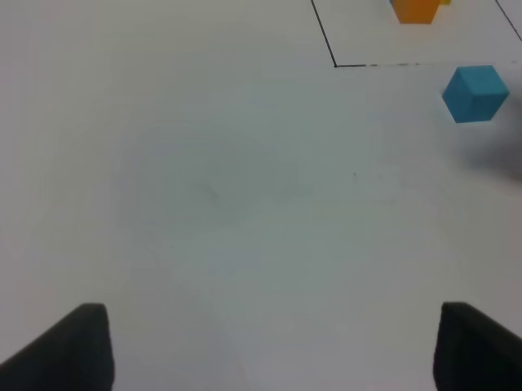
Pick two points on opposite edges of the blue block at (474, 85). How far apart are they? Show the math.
True size ≈ 5.4 cm
Edges: (473, 66), (477, 121)
Size in the image = √((477 - 473)² + (121 - 66)²) = 55 px
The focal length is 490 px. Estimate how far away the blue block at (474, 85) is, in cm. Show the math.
Depth = focal length · true size / size in the image = 490 · 5.4 / 55 = 48.1 cm
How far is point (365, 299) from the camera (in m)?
0.377
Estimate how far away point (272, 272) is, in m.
0.381
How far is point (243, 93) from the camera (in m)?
0.487
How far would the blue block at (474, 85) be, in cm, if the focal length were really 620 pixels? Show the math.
Depth = focal length · true size / size in the image = 620 · 5.4 / 55 = 60.9 cm
